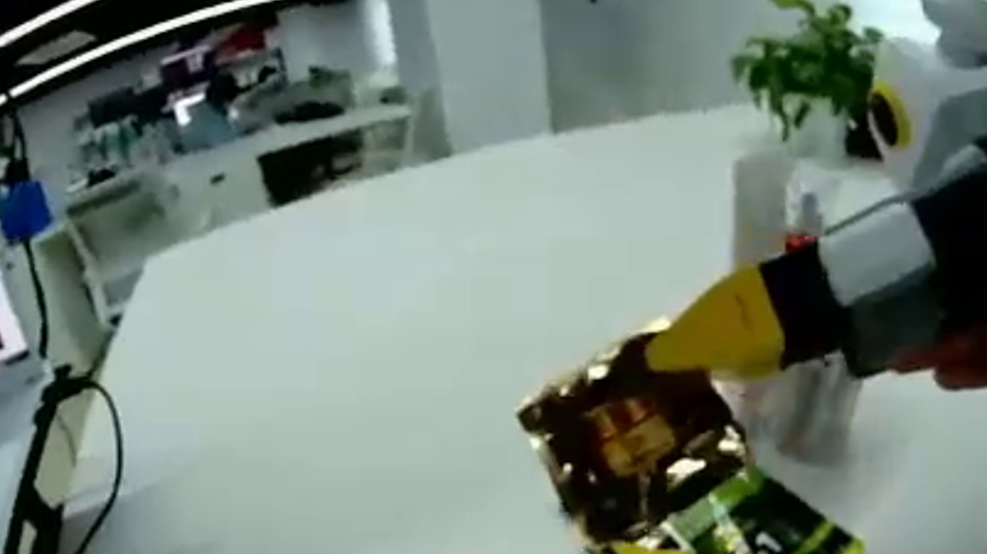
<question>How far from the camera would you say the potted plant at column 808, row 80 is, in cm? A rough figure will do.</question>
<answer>About 83 cm from the camera.</answer>
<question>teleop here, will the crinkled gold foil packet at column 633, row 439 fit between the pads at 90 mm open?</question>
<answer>Yep.</answer>
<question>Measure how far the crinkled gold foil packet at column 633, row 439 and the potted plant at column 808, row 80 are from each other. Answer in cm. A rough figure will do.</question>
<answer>It's about 97 cm.</answer>
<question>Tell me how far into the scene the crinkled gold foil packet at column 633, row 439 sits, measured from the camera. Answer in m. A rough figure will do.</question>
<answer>Depth: 0.17 m.</answer>
